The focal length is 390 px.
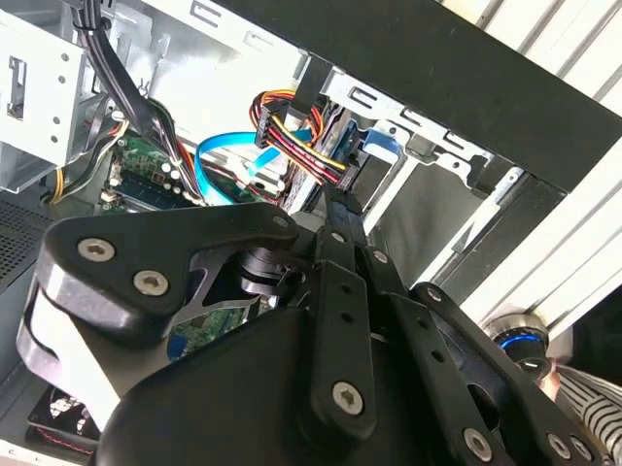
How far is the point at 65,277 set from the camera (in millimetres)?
64

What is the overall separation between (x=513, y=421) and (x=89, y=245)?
99mm

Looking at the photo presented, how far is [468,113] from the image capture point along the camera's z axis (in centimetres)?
15.5

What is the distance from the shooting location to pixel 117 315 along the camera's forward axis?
6.5 centimetres

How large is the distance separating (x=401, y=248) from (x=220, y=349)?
0.25m

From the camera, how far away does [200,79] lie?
0.32 meters

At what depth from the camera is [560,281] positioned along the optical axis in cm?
41.5

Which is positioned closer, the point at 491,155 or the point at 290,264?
the point at 290,264

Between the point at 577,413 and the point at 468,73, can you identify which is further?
the point at 577,413

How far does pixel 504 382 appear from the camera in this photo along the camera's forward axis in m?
0.09

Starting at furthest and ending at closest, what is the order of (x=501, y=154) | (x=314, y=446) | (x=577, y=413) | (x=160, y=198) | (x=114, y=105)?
(x=577, y=413) > (x=160, y=198) > (x=114, y=105) > (x=501, y=154) > (x=314, y=446)

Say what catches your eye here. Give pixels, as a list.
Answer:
- coloured power wires (302,146)

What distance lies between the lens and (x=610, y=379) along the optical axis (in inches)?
25.84

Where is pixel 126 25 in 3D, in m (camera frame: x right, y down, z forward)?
(-0.118, -0.133, 0.247)

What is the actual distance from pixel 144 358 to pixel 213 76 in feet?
0.98

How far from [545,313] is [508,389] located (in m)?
0.42

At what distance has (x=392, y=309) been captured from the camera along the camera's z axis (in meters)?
0.10

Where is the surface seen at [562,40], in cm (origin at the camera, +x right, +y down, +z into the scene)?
(19.6, -14.8, 29.5)
